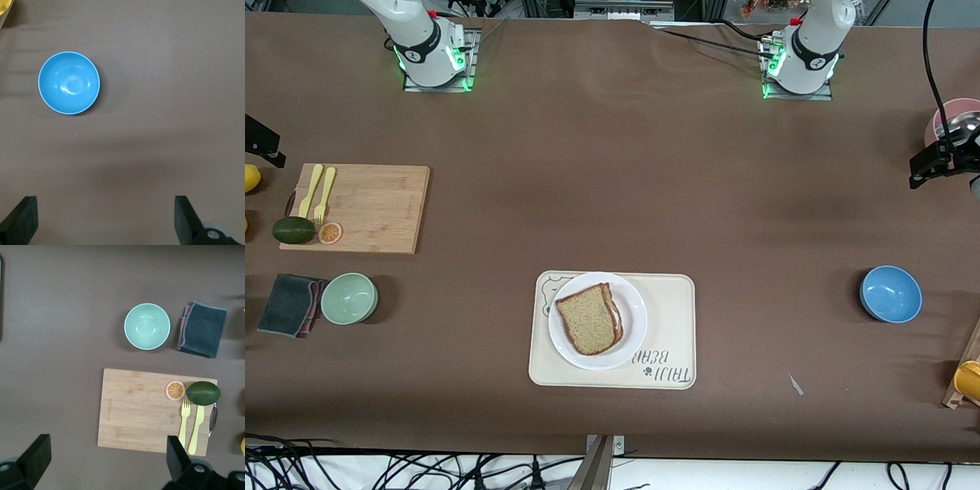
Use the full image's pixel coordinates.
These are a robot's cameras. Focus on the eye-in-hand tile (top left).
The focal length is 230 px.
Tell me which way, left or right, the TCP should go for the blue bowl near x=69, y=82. Left
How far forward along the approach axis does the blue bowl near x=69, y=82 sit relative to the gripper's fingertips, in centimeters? About 38.9 cm
